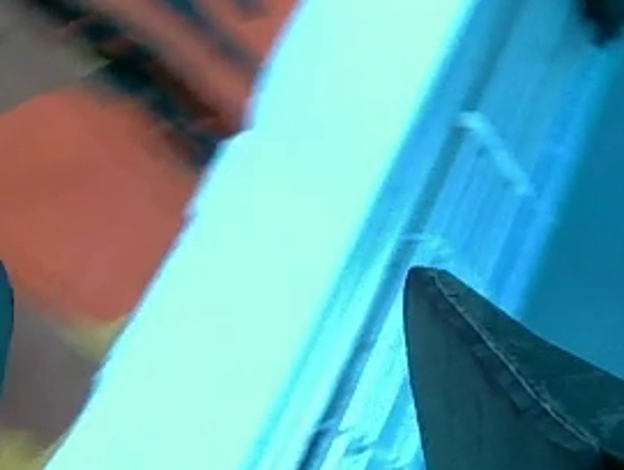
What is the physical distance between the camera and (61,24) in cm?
25.5

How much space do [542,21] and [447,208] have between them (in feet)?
0.45

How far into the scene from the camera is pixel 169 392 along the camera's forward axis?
1.076ft

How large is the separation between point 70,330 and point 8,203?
0.04 metres

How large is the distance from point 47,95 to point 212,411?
0.482 feet

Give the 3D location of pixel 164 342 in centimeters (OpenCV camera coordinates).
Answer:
(-5.4, 3.8, 32.5)

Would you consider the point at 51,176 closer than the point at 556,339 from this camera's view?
Yes

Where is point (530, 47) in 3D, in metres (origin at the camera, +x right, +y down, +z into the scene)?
(0.121, -0.105, 0.511)

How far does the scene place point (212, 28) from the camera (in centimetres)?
30.5

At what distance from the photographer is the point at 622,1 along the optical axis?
1.841 ft

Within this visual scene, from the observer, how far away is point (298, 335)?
377 millimetres

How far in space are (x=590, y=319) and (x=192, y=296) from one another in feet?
1.04

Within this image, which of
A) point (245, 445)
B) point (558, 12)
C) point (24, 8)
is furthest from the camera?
point (558, 12)

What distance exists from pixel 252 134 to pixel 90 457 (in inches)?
5.28

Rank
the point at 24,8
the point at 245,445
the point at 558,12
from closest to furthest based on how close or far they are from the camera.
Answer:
the point at 24,8
the point at 245,445
the point at 558,12

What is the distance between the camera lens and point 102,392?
30.6 centimetres

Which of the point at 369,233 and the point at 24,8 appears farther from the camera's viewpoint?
the point at 369,233

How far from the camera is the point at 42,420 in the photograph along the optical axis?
26.6 cm

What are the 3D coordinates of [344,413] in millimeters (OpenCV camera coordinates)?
(13, 78, 407)

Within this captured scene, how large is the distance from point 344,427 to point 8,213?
0.21 m

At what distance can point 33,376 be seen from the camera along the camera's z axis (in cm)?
26.0

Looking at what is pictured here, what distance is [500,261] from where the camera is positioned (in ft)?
1.62
